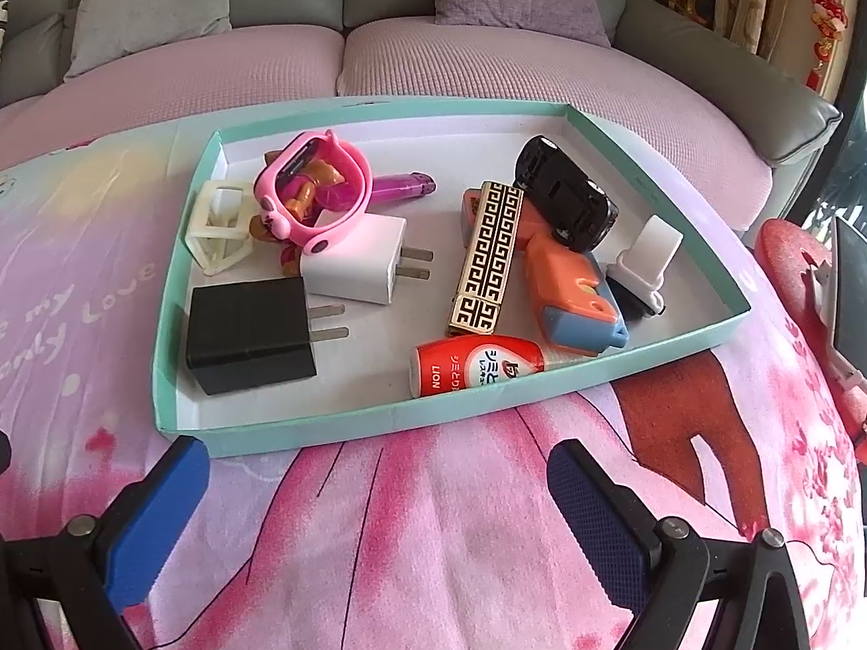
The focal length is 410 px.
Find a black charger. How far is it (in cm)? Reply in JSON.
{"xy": [248, 334], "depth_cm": 15.5}
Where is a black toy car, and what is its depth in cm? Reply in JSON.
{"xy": [566, 195], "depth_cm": 17.9}
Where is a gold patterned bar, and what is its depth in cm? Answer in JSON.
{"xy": [487, 258], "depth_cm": 17.6}
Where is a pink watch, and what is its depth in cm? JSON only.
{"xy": [311, 195], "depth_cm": 19.2}
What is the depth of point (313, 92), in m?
0.444
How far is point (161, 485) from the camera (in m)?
0.082
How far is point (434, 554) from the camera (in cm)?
12.7
